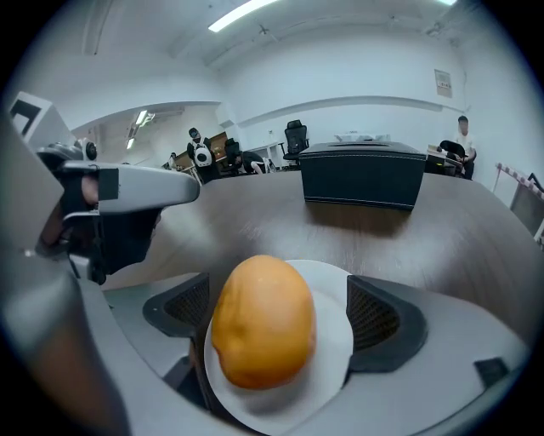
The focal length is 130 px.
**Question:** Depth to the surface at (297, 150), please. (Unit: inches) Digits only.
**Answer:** 109.7

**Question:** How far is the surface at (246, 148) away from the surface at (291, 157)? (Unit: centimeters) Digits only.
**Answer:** 168.8

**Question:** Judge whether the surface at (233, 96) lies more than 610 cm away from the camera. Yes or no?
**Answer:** No.

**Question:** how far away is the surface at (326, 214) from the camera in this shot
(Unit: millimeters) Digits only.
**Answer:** 207

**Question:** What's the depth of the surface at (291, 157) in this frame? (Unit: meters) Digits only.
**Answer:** 2.617

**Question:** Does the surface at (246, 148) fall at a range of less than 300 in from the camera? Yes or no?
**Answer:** Yes.

